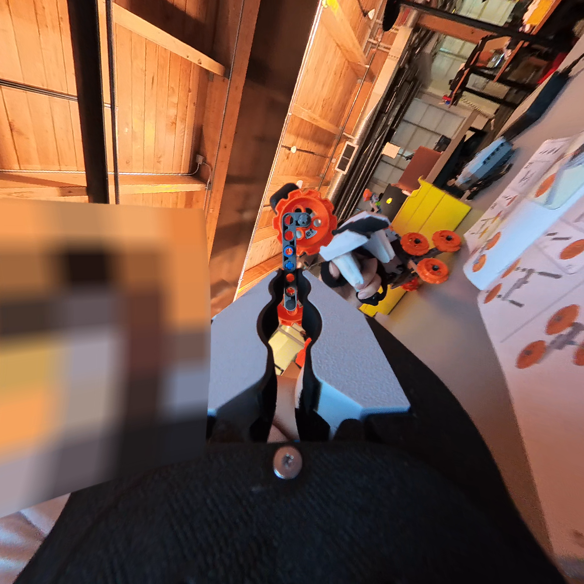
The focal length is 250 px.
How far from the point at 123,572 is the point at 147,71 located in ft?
10.909

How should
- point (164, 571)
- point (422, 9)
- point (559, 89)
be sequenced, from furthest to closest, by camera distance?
point (422, 9) > point (559, 89) > point (164, 571)

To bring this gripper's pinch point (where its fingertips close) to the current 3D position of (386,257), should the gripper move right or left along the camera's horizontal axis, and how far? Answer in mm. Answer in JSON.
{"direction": "right", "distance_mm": 103}

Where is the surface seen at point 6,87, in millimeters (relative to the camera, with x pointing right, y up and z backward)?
(-1904, 1364, -1634)

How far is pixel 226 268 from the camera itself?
397.4cm

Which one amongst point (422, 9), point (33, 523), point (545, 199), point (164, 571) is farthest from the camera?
point (422, 9)

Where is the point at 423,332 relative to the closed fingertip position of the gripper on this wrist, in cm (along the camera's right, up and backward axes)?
(15.6, -6.0, -13.4)

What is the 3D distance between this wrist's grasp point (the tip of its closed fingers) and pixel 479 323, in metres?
0.153

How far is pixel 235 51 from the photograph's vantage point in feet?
8.472

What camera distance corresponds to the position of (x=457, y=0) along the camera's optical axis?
451.2 centimetres

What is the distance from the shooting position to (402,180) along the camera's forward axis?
255.6 cm

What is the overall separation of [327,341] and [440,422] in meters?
0.038

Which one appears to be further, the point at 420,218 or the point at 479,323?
the point at 420,218

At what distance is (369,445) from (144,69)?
3307 millimetres

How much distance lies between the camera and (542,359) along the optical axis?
115 mm

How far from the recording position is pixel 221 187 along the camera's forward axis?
3.307m

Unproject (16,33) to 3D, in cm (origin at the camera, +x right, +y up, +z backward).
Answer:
(-174.8, 164.0, -155.7)

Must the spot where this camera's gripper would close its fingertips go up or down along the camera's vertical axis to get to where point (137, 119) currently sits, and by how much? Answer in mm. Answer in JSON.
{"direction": "up", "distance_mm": 1679}

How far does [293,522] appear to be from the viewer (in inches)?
1.67

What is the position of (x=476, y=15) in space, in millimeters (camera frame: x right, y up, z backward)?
(3382, 5085, -4499)

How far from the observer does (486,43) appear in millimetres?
3153

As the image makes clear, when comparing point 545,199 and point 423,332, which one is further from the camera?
point 423,332

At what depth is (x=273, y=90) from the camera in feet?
8.522

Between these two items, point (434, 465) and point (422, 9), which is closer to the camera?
point (434, 465)

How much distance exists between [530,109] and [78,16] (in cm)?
241.9

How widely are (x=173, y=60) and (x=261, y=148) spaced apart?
43.48 inches

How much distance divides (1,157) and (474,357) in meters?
2.948
